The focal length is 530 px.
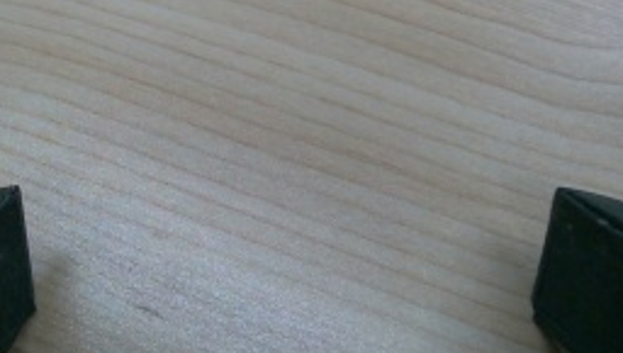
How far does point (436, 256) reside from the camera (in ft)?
0.341

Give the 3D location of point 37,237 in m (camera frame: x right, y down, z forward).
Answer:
(-0.052, 0.012, 0.095)

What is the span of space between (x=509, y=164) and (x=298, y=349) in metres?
0.058

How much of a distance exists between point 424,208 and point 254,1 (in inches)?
2.51

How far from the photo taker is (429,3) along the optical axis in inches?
5.26

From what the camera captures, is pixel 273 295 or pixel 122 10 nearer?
pixel 273 295

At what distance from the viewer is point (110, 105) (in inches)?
4.33

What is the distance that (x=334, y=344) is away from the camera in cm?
9.4

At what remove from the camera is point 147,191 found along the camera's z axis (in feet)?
0.336

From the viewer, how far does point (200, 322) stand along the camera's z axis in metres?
0.092

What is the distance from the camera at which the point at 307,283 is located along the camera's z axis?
9.8 centimetres

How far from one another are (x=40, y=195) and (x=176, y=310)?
0.036 metres

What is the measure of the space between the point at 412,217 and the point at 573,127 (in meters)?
0.043

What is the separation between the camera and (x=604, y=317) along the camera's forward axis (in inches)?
3.06

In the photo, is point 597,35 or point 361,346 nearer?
point 361,346

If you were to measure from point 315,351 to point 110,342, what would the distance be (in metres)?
0.036

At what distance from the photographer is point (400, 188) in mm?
110

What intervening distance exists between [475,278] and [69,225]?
77 millimetres

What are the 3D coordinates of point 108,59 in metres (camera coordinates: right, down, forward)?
(-0.046, -0.027, 0.115)

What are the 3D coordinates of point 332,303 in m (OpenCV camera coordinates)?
(0.003, 0.023, 0.097)

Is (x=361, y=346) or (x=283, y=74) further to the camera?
(x=283, y=74)
